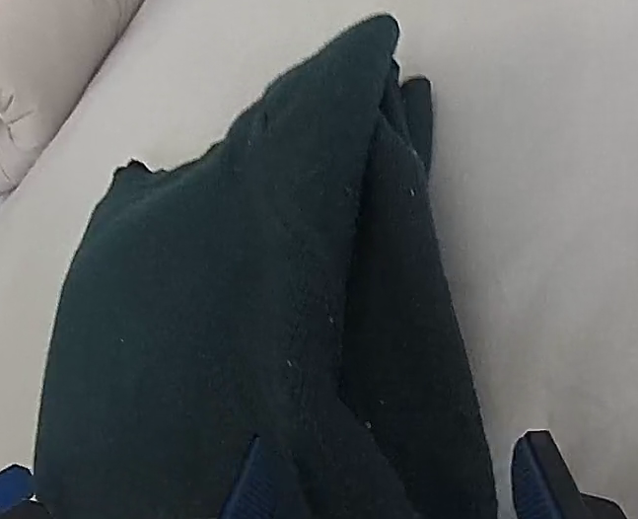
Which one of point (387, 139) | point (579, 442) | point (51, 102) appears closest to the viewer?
point (579, 442)

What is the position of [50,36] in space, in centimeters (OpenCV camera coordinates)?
(-52.3, -43.0, 105.6)

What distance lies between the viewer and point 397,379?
14.6cm

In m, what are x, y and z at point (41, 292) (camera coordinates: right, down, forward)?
(-0.262, 0.026, 0.542)

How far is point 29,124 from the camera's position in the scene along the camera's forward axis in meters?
1.03

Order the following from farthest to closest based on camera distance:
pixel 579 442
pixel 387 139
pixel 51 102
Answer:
pixel 51 102, pixel 387 139, pixel 579 442

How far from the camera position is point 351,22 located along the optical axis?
12.99 inches

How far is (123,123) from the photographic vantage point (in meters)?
0.62

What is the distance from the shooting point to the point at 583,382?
0.13 metres

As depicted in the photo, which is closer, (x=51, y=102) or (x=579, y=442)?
(x=579, y=442)

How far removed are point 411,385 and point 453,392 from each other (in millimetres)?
10

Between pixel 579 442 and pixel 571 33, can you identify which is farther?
pixel 571 33

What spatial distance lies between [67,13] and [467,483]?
1.23 meters

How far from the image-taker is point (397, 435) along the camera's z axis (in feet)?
0.45

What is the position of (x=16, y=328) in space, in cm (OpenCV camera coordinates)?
(-30.5, 6.1, 56.4)

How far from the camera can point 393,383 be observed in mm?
146

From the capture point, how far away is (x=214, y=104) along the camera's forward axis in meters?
0.43

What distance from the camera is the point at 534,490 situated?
9.2cm

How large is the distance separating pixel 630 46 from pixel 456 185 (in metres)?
0.07

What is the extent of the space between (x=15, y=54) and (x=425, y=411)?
113.2 cm

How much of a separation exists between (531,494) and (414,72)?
198mm

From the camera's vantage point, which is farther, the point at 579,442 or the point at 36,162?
the point at 36,162
